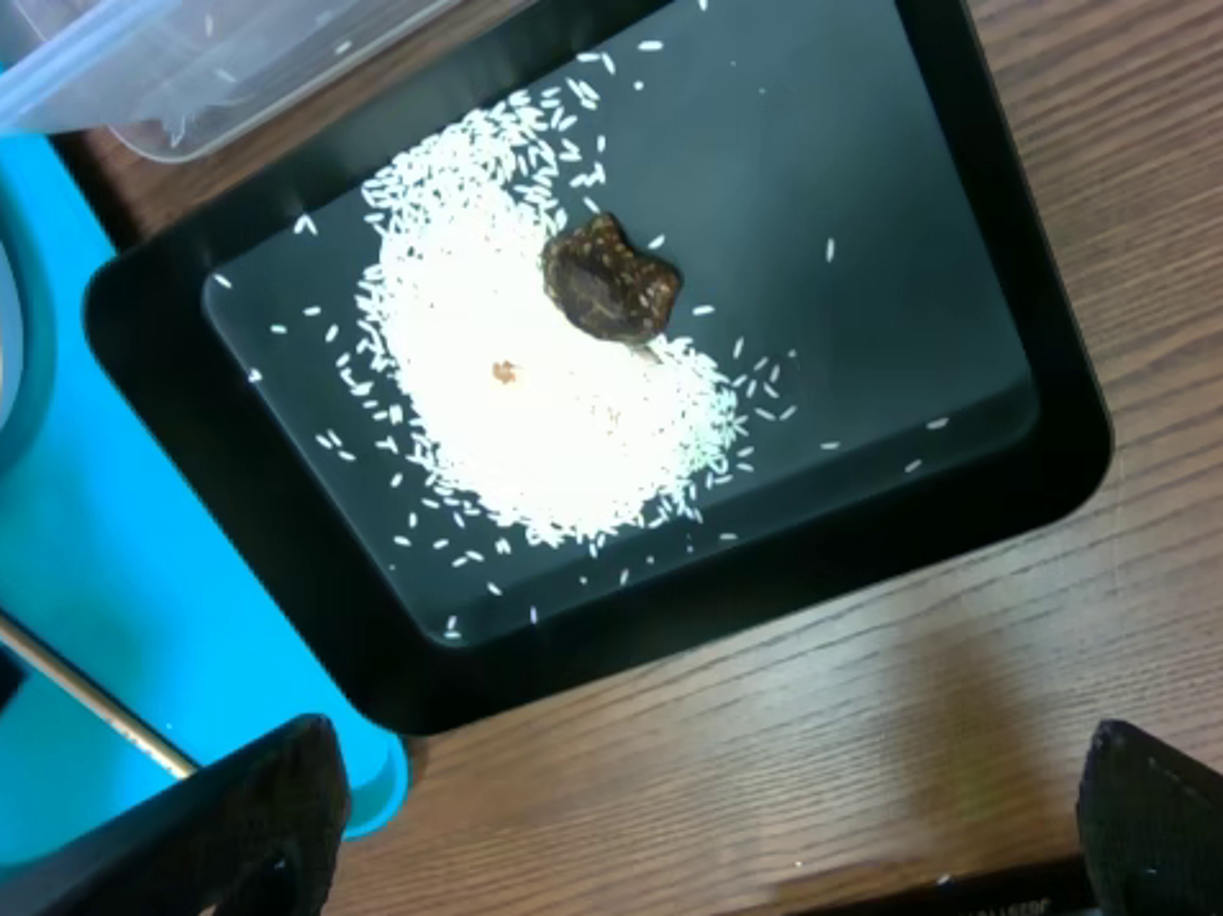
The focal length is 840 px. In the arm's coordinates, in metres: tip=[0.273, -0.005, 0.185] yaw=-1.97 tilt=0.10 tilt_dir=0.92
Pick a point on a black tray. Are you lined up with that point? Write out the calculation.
Black tray: pixel (793, 155)
Where the gripper would land: (768, 335)
Error right in the picture: about 0.006 m
Error up in the picture: about 0.055 m
Picture right, in the arm's axes = (cos(yaw), sin(yaw)) = (cos(-1.97), sin(-1.97)) = (-0.389, -0.921)
Picture up, in the arm's axes = (-sin(yaw), cos(yaw)) = (0.921, -0.389)
Move = error right * picture right + error up * picture up = 0.006 * (-0.389, -0.921) + 0.055 * (0.921, -0.389) = (0.048, -0.027) m
New position = tip + move = (0.273, -0.005) + (0.048, -0.027) = (0.321, -0.032) m
Length of the move = sqrt(0.048^2 + (-0.027)^2) = 0.055 m
Lined up (within 0.02 m)? 0.055 >= 0.02, so no
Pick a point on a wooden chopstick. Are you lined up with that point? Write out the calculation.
Wooden chopstick: pixel (165, 747)
Where the gripper would land: (768, 335)
Error right in the picture: about -0.265 m
Error up in the picture: about -0.197 m
Picture right, in the arm's axes = (cos(yaw), sin(yaw)) = (cos(-1.97), sin(-1.97)) = (-0.389, -0.921)
Picture up, in the arm's axes = (-sin(yaw), cos(yaw)) = (0.921, -0.389)
Move = error right * picture right + error up * picture up = -0.265 * (-0.389, -0.921) + (-0.197) * (0.921, -0.389) = (-0.078, 0.321) m
New position = tip + move = (0.273, -0.005) + (-0.078, 0.321) = (0.195, 0.316) m
Length of the move = sqrt((-0.078)^2 + 0.321^2) = 0.330 m
Lined up (within 0.02 m)? 0.330 >= 0.02, so no
